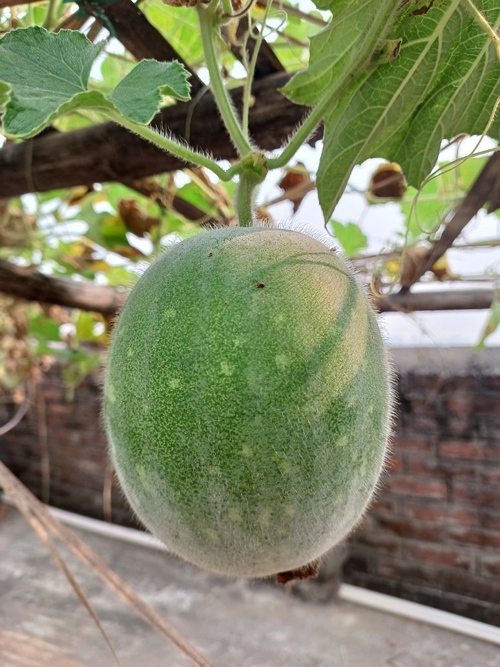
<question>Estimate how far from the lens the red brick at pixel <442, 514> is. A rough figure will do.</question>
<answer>8 feet</answer>
